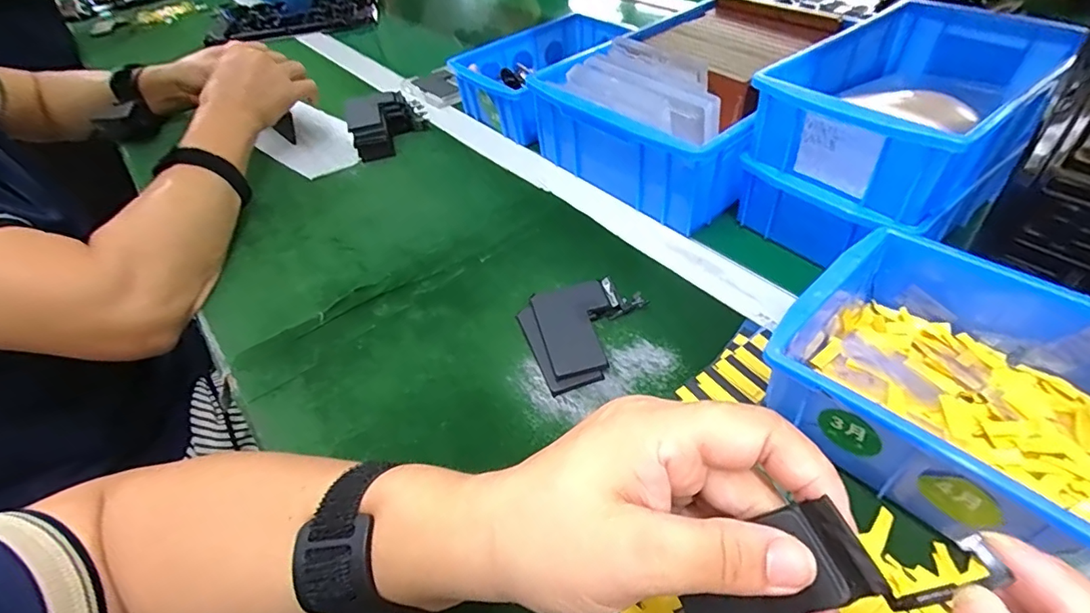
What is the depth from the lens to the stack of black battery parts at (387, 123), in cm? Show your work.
Opposite edges: (344, 120), (426, 120)
Real span parallel to the image plane ≈ 9.1 cm
Span in pixels = 426 - 344 = 82 px
Focal length ≈ 510 px
Distance = focal length × real span / span in pixels = 510 × 9.1 / 82 = 56.6 cm
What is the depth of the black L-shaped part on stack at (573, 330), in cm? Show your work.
Opposite edges: (528, 346), (647, 302)
Real span parallel to the image plane ≈ 8.7 cm
Span in pixels = √((647 - 528)² + (346 - 302)²) = 127 px
Distance = focal length × real span / span in pixels = 510 × 8.7 / 127 = 34.9 cm
